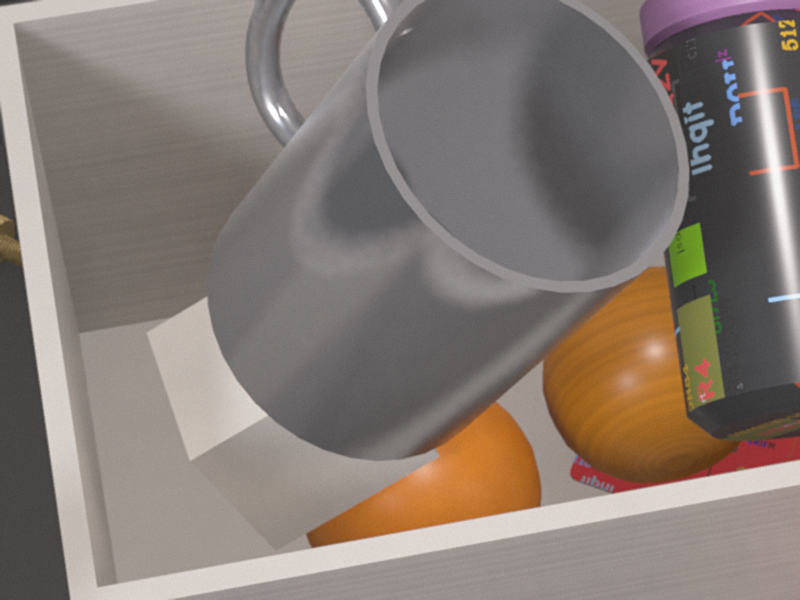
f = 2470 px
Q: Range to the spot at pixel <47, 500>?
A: 82.5 cm.
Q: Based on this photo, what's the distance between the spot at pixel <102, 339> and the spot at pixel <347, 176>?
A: Roughly 27.2 cm.
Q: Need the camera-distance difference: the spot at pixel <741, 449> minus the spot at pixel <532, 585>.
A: by 18.0 cm
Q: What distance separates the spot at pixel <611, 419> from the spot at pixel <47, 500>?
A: roughly 19.3 cm
